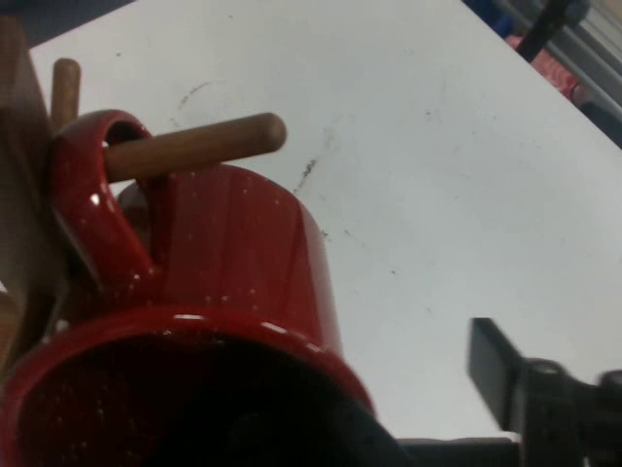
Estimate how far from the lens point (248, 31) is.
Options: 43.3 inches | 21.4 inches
21.4 inches
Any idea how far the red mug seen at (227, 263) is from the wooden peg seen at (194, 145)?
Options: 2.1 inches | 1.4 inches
1.4 inches
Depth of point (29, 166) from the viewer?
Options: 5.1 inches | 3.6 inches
5.1 inches
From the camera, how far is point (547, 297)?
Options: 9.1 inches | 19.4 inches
19.4 inches
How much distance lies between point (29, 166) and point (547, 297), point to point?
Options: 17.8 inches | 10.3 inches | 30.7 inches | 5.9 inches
17.8 inches
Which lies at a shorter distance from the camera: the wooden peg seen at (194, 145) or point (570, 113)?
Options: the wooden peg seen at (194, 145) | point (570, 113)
the wooden peg seen at (194, 145)
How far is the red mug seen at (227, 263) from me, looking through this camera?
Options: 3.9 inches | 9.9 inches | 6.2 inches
6.2 inches
